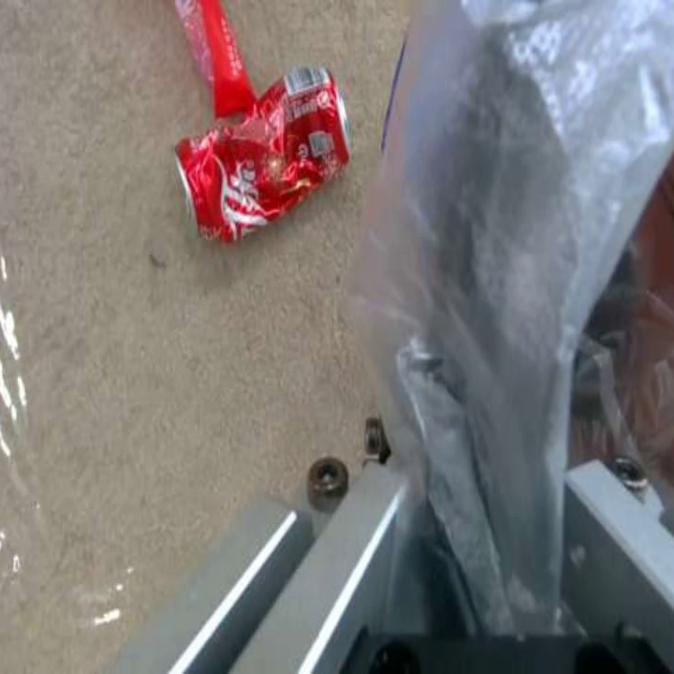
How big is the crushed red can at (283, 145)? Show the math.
Real size ≈ 12.9 cm
Edge pixels: (188, 205), (344, 107)
Size in the image = √((344 − 188)² + (205 − 107)²) = 184 px
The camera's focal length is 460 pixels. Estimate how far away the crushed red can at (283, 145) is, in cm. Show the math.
Distance = focal length × real size ÷ size in the image = 460 × 12.9 ÷ 184 = 32.2 cm
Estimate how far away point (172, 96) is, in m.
0.35
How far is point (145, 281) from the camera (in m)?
0.34
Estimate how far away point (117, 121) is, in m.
0.34
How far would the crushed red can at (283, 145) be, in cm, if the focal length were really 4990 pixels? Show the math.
Distance = focal length × real size ÷ size in the image = 4990 × 12.9 ÷ 184 = 349.8 cm
